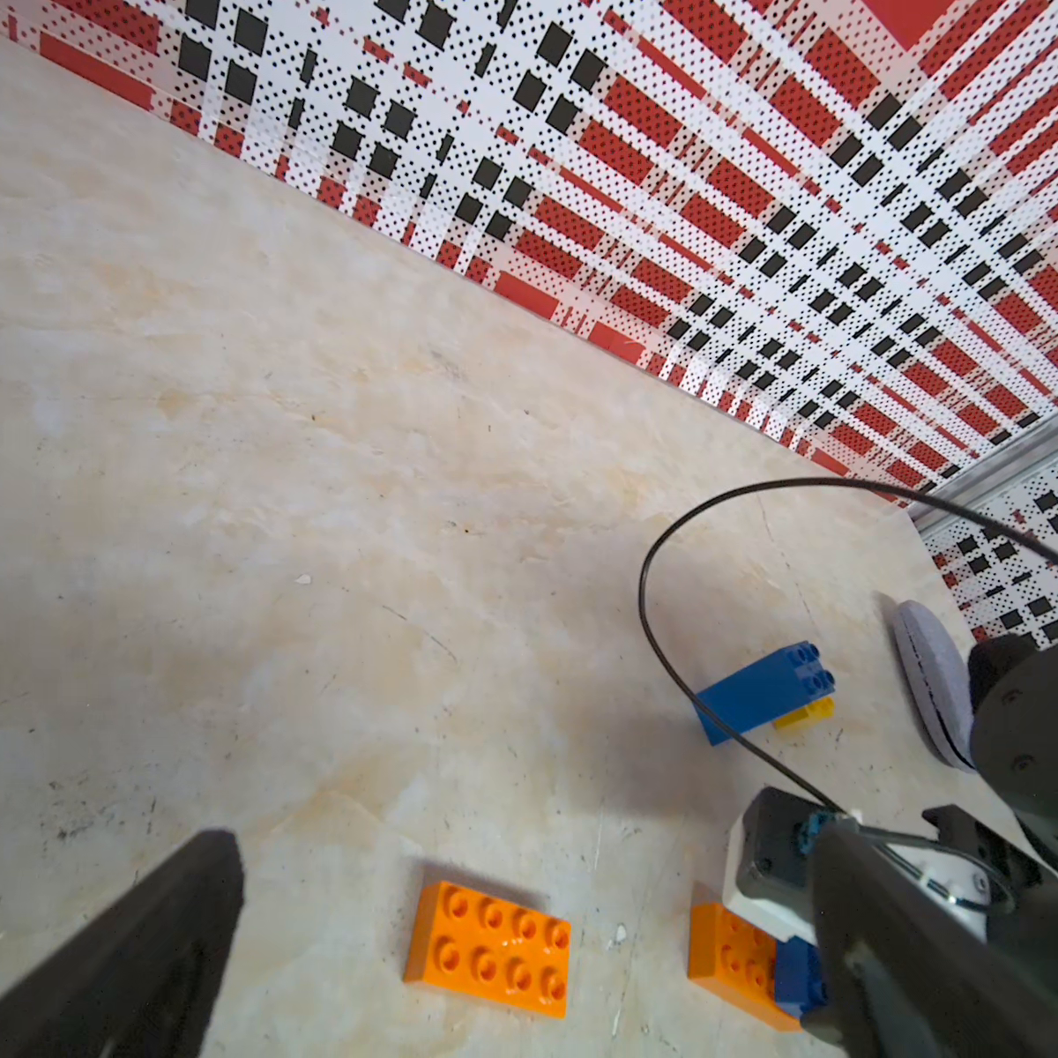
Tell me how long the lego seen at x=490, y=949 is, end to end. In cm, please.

approx. 6.6 cm

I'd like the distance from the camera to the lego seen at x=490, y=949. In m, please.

approx. 0.231 m

